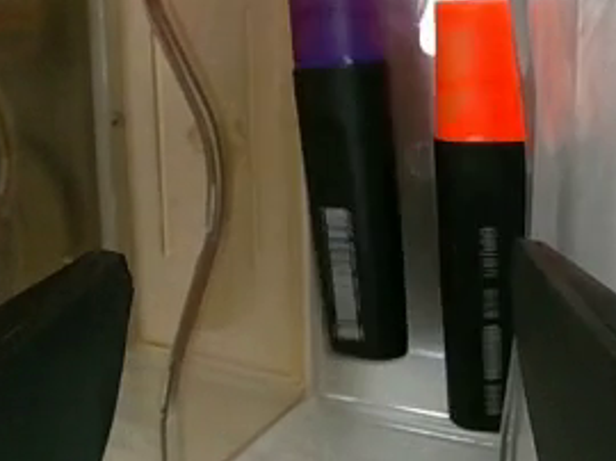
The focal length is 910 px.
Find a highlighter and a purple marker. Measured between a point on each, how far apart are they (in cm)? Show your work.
Highlighter: pixel (480, 170), depth ≈ 20.5 cm
Purple marker: pixel (343, 112), depth ≈ 21.6 cm
Offset in the image plane ≈ 3.4 cm
Depth offset = 21.6 − 20.5 = 1.1 cm
Distance = √(offset in the image plane² + depth offset²) = √(3.4² + 1.1²) = 3.6 cm
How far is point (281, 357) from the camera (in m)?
0.255
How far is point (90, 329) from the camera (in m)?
0.128
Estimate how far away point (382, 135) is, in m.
0.218
